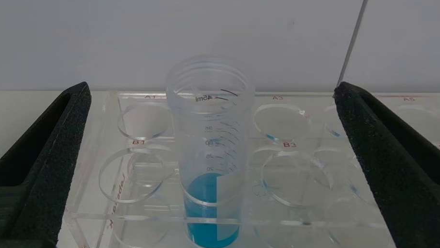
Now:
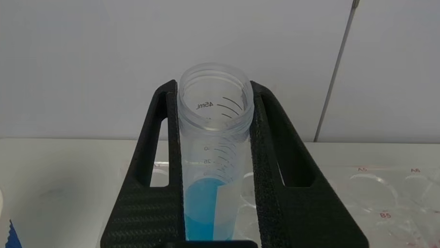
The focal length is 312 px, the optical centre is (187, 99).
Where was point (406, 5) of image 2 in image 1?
out of view
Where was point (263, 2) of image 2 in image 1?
out of view
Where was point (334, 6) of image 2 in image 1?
out of view
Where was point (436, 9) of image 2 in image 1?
out of view
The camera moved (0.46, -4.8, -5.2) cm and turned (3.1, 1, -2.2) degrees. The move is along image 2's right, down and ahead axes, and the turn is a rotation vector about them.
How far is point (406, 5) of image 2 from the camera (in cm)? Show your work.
In image 1: out of view, so can't triangulate
Estimated depth ≈ 25.7 cm
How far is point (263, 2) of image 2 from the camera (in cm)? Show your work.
In image 1: out of view, so can't triangulate
Estimated depth ≈ 26.0 cm
